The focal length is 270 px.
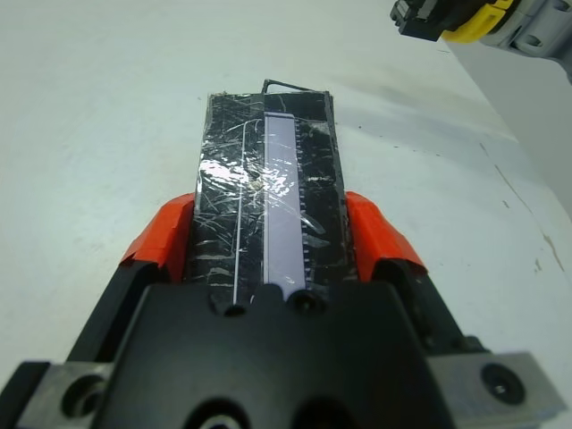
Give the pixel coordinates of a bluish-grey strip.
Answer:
(284, 179)

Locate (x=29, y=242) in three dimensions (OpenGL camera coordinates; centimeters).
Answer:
(-9.8, -0.7, -10.8)

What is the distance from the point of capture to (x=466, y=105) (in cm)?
29.4

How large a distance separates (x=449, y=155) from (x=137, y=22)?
0.305m

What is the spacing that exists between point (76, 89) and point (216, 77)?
0.324 ft

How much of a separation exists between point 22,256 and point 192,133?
10.7 centimetres

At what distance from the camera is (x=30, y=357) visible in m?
0.086

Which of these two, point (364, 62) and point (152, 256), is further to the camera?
point (364, 62)

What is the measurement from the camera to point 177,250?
0.093m

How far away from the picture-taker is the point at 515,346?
0.403 ft

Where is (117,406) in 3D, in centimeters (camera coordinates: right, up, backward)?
(-2.3, -2.8, -4.1)

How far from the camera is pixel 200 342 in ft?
0.162

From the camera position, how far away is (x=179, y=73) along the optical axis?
0.210 m

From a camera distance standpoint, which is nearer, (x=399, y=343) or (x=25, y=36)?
(x=399, y=343)

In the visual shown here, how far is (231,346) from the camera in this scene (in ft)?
0.160

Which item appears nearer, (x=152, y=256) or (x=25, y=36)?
(x=152, y=256)

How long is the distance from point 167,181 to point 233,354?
11.5 cm

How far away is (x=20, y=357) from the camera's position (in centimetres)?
8.5
